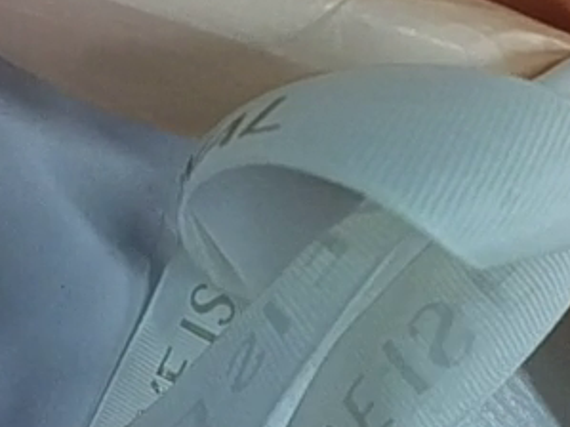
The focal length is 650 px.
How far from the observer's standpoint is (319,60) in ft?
0.297

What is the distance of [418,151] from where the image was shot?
0.075 metres

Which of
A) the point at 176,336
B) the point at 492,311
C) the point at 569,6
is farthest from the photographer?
the point at 176,336

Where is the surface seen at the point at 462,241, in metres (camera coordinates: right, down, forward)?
(0.021, 0.003, 0.074)

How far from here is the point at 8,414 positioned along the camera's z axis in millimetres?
122

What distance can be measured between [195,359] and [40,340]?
33 millimetres

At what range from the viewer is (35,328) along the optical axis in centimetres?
12.7

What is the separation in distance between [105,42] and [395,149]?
0.164 feet

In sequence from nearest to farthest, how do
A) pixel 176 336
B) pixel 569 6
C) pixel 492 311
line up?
pixel 492 311, pixel 569 6, pixel 176 336

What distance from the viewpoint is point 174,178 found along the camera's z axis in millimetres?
140

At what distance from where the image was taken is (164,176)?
14.0cm

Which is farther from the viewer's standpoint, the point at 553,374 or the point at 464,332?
the point at 553,374

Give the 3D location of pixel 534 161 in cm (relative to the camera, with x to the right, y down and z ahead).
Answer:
(3.0, -0.6, 7.4)

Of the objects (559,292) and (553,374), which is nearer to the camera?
(559,292)

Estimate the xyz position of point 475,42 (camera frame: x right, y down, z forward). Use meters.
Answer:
(0.027, -0.025, 0.088)

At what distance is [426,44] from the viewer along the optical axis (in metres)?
0.088

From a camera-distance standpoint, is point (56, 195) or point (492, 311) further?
point (56, 195)

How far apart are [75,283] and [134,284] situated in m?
0.013

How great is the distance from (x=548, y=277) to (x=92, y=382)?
92 millimetres

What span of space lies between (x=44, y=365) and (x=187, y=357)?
30mm

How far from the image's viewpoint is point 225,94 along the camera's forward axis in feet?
0.320

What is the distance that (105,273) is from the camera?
0.433ft

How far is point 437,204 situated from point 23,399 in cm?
9.5
